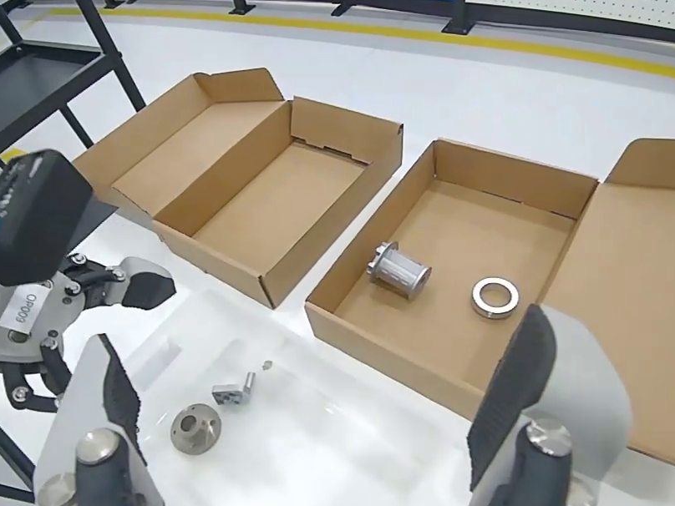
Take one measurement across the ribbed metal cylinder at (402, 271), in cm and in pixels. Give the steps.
True size ≈ 6.4 cm
Edge pixels: (374, 256), (424, 284)
Size in the image = √((424 − 374)² + (284 − 256)²) = 57 px
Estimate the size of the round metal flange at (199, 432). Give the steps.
True size ≈ 5.0 cm
Edge pixels: (179, 412), (213, 446)
Size in the image = √((213 − 179)² + (446 − 412)²) = 48 px
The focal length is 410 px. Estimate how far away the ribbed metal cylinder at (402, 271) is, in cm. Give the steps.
Depth = focal length × true size / size in the image = 410 × 6.4 / 57 = 46.0 cm
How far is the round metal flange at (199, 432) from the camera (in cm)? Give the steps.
Depth = focal length × true size / size in the image = 410 × 5.0 / 48 = 42.7 cm
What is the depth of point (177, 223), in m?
0.58
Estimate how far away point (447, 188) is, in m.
0.56
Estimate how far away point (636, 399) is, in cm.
29.0
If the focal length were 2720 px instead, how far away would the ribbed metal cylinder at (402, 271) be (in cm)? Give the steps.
Depth = focal length × true size / size in the image = 2720 × 6.4 / 57 = 305.4 cm
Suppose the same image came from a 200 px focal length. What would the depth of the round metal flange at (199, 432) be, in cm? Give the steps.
Depth = focal length × true size / size in the image = 200 × 5.0 / 48 = 20.8 cm
